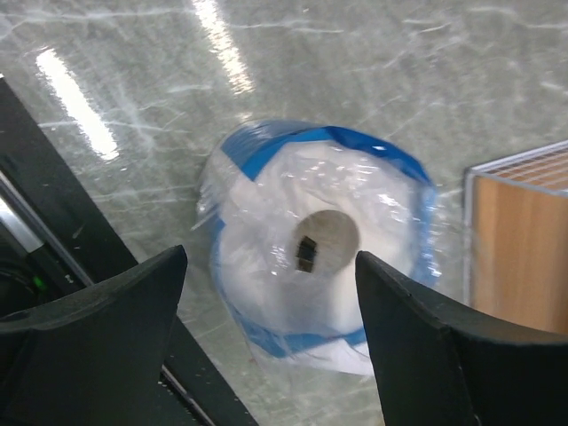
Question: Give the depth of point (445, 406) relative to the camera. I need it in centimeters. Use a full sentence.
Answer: Seen from the camera, point (445, 406) lies at a depth of 7cm.

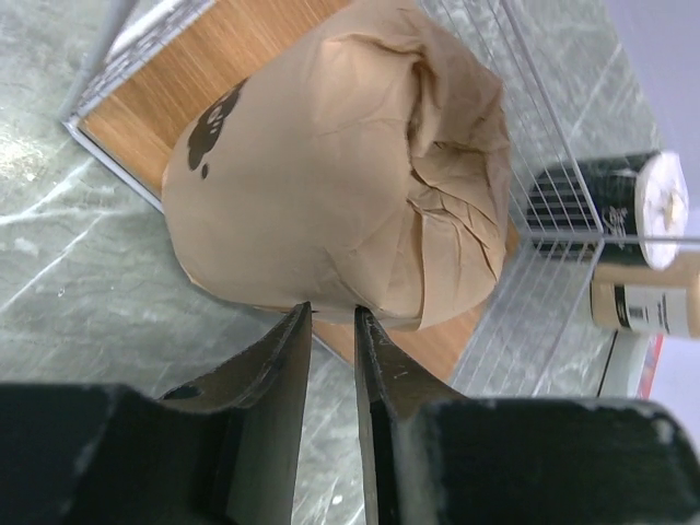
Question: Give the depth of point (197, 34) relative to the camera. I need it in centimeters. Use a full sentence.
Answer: Seen from the camera, point (197, 34) lies at a depth of 20cm.

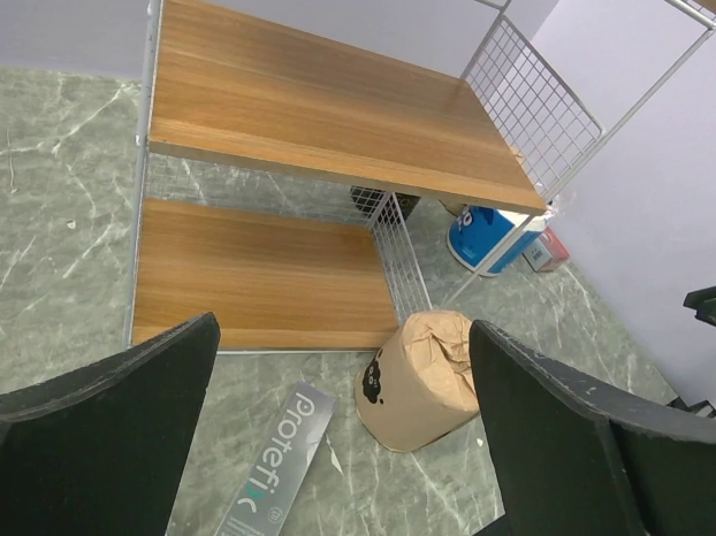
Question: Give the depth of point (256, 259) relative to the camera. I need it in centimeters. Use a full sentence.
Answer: Seen from the camera, point (256, 259) lies at a depth of 52cm.

